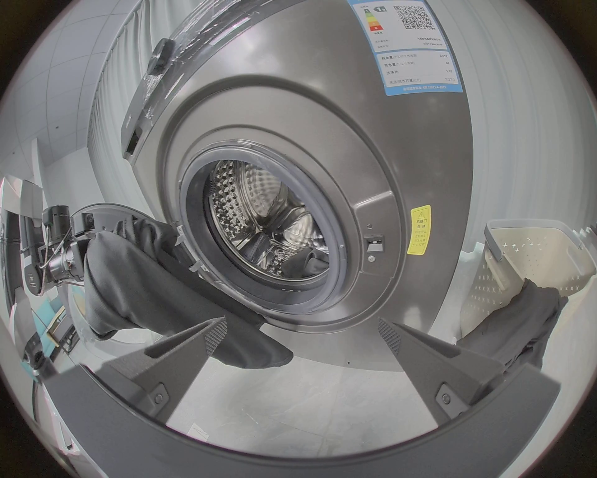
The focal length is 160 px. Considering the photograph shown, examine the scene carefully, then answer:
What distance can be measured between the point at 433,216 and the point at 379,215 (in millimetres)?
52

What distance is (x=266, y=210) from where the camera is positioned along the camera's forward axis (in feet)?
1.886

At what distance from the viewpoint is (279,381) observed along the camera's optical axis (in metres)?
0.423

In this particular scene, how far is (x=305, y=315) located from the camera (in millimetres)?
317

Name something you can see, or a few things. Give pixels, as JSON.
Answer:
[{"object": "basket", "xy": [540, 249]}]

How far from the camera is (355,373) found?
1.262 feet

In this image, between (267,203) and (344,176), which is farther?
(267,203)

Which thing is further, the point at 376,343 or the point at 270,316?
the point at 270,316

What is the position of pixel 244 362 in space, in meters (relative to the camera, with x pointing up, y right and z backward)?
(-0.243, -0.107, -0.262)

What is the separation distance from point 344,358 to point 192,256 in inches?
18.62

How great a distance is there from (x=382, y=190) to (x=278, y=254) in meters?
0.501

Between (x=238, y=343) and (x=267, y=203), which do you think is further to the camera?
(x=267, y=203)

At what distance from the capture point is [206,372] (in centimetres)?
48.3

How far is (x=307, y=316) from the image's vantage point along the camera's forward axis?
31.5 cm

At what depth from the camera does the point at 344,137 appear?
12.2 centimetres

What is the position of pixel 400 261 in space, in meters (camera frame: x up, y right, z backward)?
(-0.025, 0.113, -0.163)

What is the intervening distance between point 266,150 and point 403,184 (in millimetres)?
136

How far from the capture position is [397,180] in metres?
0.122
